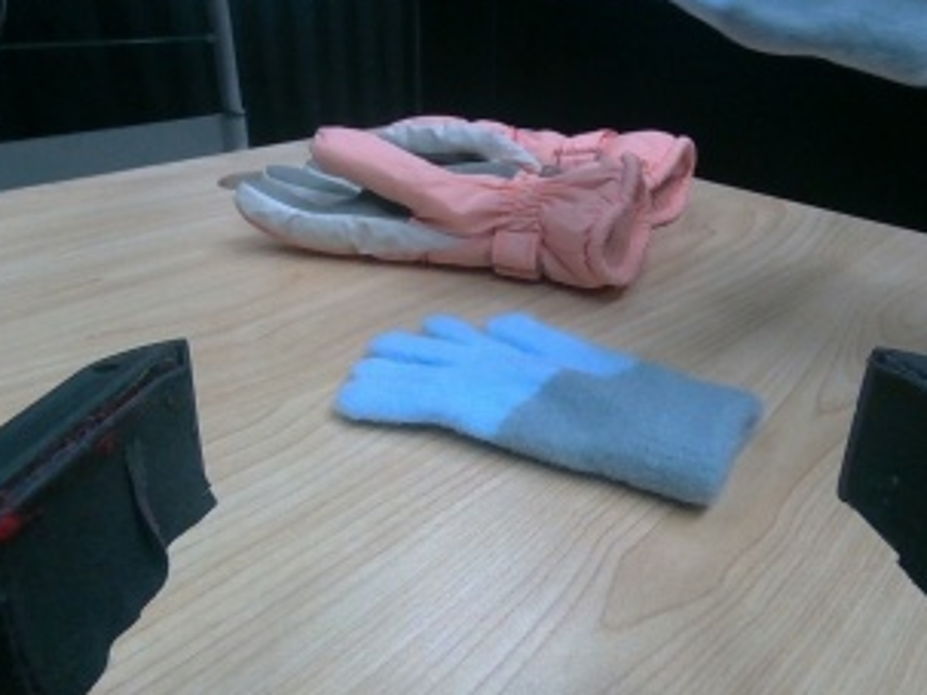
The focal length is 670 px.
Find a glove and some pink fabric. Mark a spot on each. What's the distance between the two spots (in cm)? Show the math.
Glove: pixel (518, 384), depth ≈ 22.3 cm
Pink fabric: pixel (555, 228), depth ≈ 29.5 cm
Gap across the image ≈ 6.9 cm
Depth gap = 29.5 − 22.3 = 7.2 cm
Distance = √(gap across the image² + depth gap²) = √(6.9² + 7.2²) = 10.0 cm
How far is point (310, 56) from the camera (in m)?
2.080
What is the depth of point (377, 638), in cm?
15.2
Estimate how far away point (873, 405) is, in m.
0.088
